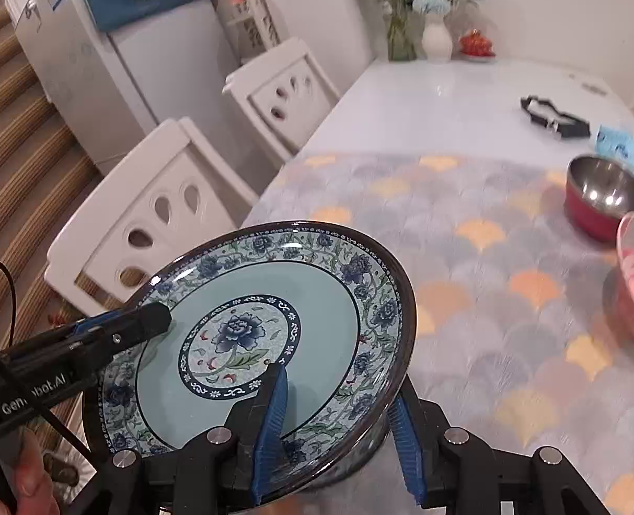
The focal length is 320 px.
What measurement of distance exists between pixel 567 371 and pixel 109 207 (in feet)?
1.97

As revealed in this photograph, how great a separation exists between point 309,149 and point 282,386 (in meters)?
0.54

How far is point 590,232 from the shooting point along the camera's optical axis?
283 mm

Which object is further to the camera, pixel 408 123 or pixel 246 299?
pixel 408 123

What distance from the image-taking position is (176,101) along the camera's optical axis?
92.5 cm

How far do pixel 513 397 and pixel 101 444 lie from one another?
295 millimetres

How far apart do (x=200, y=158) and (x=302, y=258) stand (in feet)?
1.52

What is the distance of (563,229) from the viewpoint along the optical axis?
12.13 inches

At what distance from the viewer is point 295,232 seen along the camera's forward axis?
0.612 feet

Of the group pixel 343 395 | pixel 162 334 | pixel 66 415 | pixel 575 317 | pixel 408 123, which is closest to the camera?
pixel 343 395

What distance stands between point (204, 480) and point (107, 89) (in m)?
1.09

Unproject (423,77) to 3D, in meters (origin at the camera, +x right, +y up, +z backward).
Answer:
(0.274, 0.487, -0.729)

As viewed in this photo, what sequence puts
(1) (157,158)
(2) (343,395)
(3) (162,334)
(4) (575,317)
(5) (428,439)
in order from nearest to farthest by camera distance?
(5) (428,439)
(2) (343,395)
(3) (162,334)
(4) (575,317)
(1) (157,158)

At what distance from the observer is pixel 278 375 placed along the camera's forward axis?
0.11 meters

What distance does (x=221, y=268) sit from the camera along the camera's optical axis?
195 millimetres

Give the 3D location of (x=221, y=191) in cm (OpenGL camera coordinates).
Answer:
(-18.2, 12.9, -59.1)

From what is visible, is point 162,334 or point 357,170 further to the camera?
point 357,170

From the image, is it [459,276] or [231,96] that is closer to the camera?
[459,276]

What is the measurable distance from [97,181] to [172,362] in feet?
5.04

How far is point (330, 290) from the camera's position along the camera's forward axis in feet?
0.51

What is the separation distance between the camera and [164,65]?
837mm

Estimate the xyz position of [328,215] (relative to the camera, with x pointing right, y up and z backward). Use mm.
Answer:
(15, 56, -427)

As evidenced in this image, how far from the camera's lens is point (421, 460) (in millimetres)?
66
